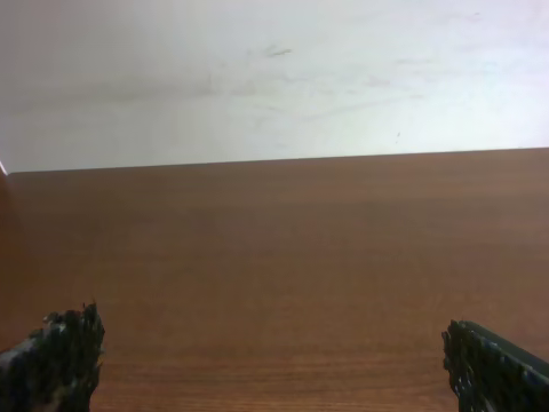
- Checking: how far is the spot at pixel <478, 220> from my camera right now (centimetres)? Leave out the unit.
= 42.9
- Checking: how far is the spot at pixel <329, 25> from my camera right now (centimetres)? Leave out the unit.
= 52.3
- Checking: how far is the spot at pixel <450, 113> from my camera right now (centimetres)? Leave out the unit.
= 57.1
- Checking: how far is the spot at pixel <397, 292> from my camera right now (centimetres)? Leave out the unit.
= 34.3
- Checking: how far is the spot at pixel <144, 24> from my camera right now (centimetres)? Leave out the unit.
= 54.6
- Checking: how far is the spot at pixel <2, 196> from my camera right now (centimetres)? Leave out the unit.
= 61.2
